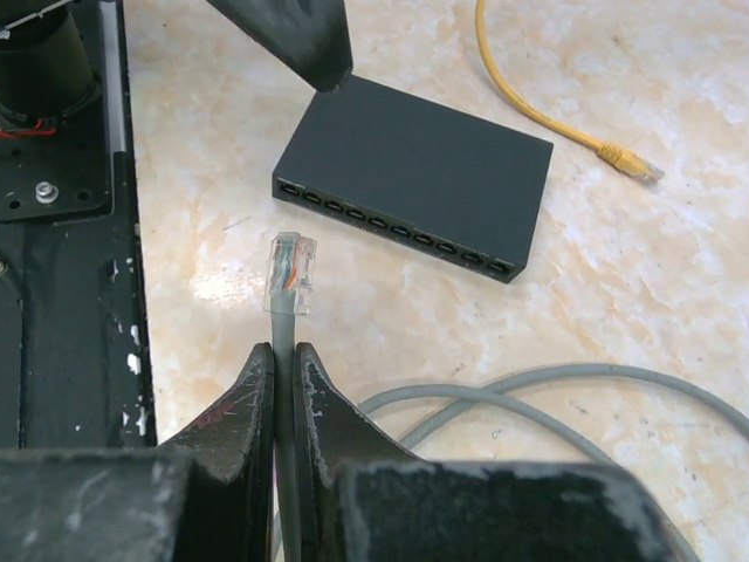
Query: Estimate the distance between the camera and the black box at 396,164.
(A) 1792 mm
(B) 315 mm
(C) 562 mm
(D) 1003 mm
Result: B
Query: how long the black box at 396,164 in real life
(A) 287 mm
(B) 973 mm
(C) 529 mm
(D) 156 mm
Result: D
